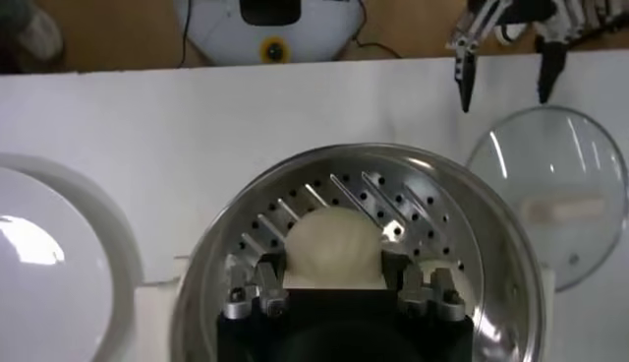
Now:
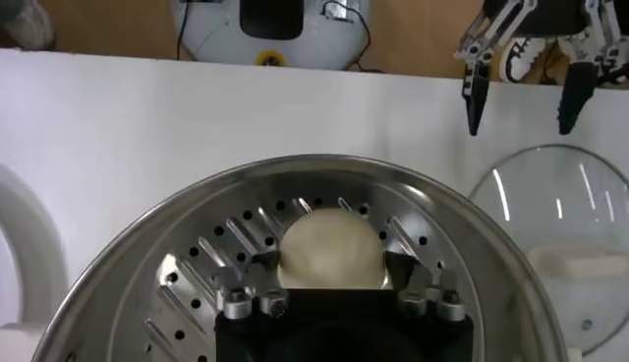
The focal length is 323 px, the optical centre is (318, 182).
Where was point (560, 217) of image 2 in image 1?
[551, 169]
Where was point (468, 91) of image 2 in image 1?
[459, 76]
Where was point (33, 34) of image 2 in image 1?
[45, 43]
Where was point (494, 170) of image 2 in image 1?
[491, 133]
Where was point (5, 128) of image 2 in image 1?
[75, 141]
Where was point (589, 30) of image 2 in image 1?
[557, 16]
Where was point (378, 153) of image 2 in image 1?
[385, 132]
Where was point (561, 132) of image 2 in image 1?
[541, 101]
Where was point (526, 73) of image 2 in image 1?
[520, 31]
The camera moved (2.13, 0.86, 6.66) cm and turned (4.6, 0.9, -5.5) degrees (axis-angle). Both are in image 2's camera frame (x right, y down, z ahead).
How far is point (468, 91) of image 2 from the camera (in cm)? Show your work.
Same point in image 1: (459, 76)
Lens distortion: small
Without the rotation = (459, 76) rotated by (-4.6, -0.9, 5.5) degrees = (458, 118)
Disparity in y = 118 - 91 = 27 px
Pixels from centre = 118 - 182 = -64 px
Depth = (focal length × move down - pixels from centre × move ahead) / disparity = (323 × 0.86 - (-64) × 6.66) / 27 = (277.78 - (-426.24)) / 27 = 704.02 / 27 = 26.1 cm
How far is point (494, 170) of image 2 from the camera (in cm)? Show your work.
Same point in image 1: (491, 133)
Lens distortion: small
Without the rotation = (491, 133) rotated by (-4.6, -0.9, 5.5) degrees = (486, 176)
Disparity in x = 486 - 494 = -8 px, too small to triangulate
Depth ≈ 41.6 cm
